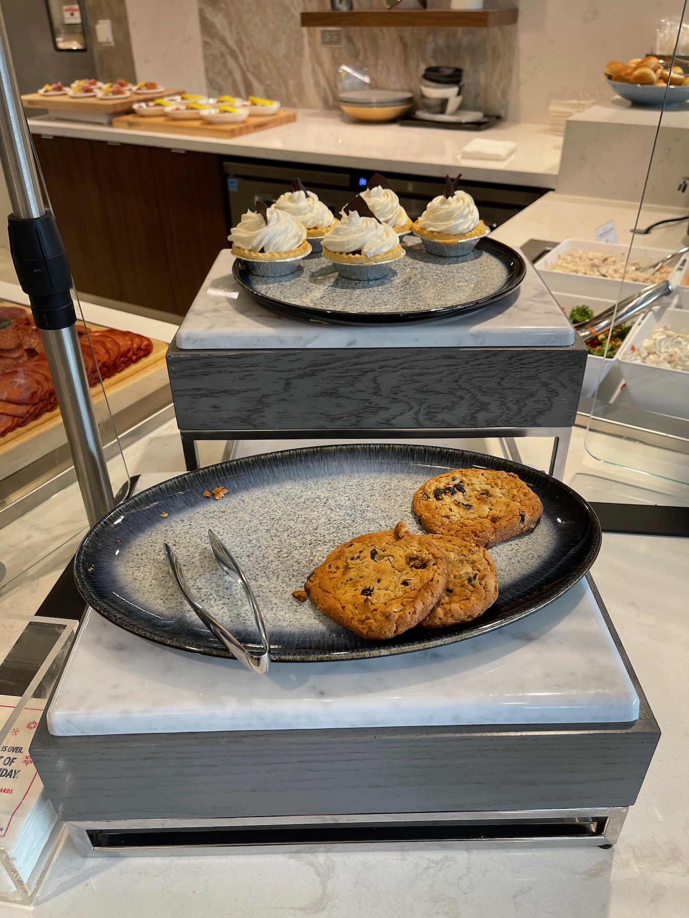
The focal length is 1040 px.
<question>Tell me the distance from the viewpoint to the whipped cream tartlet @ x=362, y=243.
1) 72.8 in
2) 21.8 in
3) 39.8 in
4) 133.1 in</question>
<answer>3)</answer>
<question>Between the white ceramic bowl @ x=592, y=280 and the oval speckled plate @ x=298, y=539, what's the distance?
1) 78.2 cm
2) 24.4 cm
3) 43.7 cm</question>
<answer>1)</answer>
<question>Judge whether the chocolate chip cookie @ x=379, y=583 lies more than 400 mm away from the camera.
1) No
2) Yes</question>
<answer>2)</answer>
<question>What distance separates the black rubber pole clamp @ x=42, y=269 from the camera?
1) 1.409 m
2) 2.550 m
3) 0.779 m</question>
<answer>3)</answer>
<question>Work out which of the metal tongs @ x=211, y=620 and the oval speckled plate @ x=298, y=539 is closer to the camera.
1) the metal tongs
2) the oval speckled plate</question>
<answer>1)</answer>
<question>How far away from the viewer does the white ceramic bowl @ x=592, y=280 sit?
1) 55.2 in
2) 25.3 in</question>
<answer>1)</answer>
